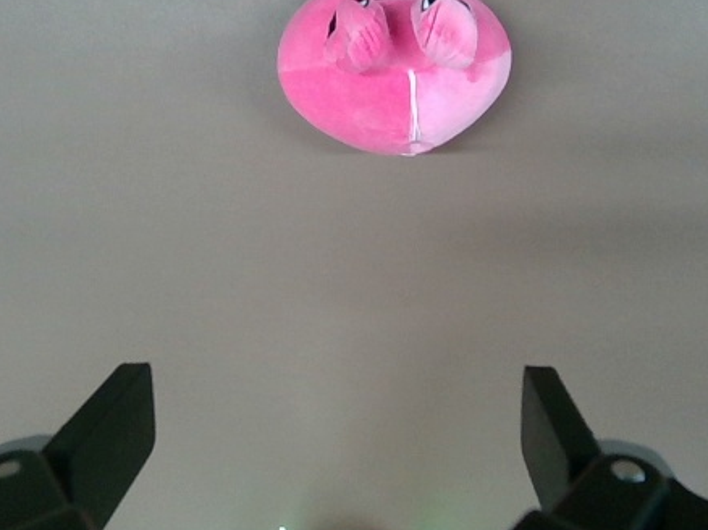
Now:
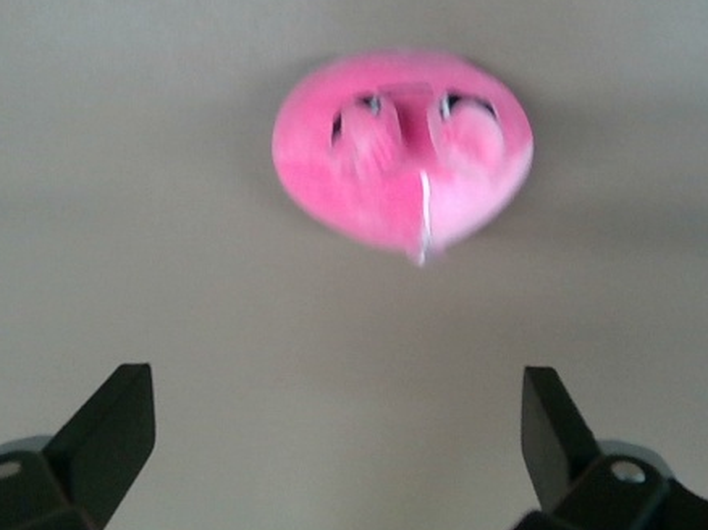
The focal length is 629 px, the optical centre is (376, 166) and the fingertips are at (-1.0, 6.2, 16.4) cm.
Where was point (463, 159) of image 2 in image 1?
[442, 46]
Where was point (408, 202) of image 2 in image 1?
[397, 95]
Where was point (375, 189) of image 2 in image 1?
[368, 87]
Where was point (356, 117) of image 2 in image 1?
[348, 9]
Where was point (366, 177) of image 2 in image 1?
[358, 63]
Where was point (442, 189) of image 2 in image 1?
[426, 80]
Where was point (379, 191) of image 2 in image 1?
[371, 88]
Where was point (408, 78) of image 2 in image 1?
out of view
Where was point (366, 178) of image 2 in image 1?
[358, 65]
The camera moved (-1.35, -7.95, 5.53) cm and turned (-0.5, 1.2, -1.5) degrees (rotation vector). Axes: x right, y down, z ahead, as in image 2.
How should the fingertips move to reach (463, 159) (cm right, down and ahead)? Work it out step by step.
Same point in image 1: (442, 46)
Lens distortion: small
With the camera's turn undone = (442, 46) rotated by (0.5, -1.2, 1.5) degrees = (432, 42)
Disparity in y = 42 - 159 = -117 px
Pixels from centre = 42 - 166 = -124 px
Depth = (focal length · move down - pixels from centre · move ahead) / disparity = (629 · (-7.95) - (-124) · 5.53) / (-117) = (-5000.55 - (-685.72)) / (-117) = -4314.83 / (-117) = 36.9 cm
Right of the camera = (x - centre x) · depth / focal length = (463 - 376) · 36.9 / 629 = 5.1 cm
Down from the camera = (y - centre y) · depth / focal length = (159 - 166) · 36.9 / 629 = -0.4 cm
Offset = (right, down, depth) - fingertips = (5.1, -0.4, 36.9) - (-1.0, 6.2, 16.4) = (6.1, -6.6, 20.5) cm
Would the fingertips close on that exact spot? no
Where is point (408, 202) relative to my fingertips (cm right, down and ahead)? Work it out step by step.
Same point in image 1: (397, 95)
Lens distortion: small
With the camera's turn undone = (397, 95) rotated by (0.5, -1.2, 1.5) degrees = (386, 90)
Disparity in y = 90 - 202 = -112 px
Pixels from centre = 90 - 166 = -76 px
Depth = (focal length · move down - pixels from centre · move ahead) / disparity = (629 · (-7.95) - (-76) · 5.53) / (-112) = (-5000.55 - (-420.28)) / (-112) = -4580.27 / (-112) = 40.9 cm
Right of the camera = (x - centre x) · depth / focal length = (408 - 376) · 40.9 / 629 = 2.1 cm
Down from the camera = (y - centre y) · depth / focal length = (202 - 166) · 40.9 / 629 = 2.3 cm
Offset = (right, down, depth) - fingertips = (2.1, 2.3, 40.9) - (-1.0, 6.2, 16.4) = (3.1, -3.9, 24.5) cm
Would the fingertips close on that exact spot? no
